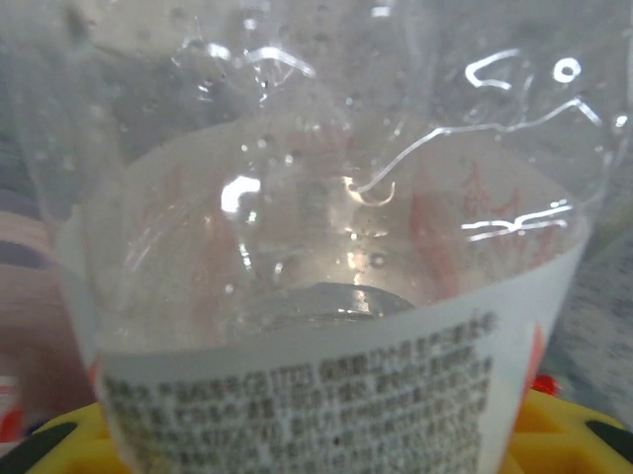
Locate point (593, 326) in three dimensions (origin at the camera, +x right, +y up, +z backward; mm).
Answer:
(575, -187, -809)

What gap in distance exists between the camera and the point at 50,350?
1.117ft

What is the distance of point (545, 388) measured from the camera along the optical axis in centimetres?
69.5

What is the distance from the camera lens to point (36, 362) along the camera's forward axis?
1.091ft

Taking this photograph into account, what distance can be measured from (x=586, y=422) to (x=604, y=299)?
907 millimetres

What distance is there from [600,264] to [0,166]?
3.277 feet

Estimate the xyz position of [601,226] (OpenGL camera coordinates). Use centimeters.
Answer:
(58.5, 2.3, -80.1)

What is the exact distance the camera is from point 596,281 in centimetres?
80.8

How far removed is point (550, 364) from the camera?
84.4cm

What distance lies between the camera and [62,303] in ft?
1.026

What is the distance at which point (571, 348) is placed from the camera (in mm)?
848

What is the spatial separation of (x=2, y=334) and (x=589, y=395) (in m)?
0.995

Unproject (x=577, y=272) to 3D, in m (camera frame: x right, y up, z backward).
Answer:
(0.563, -0.076, -0.845)

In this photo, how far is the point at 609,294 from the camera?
0.785 metres

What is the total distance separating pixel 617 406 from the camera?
76.0 centimetres
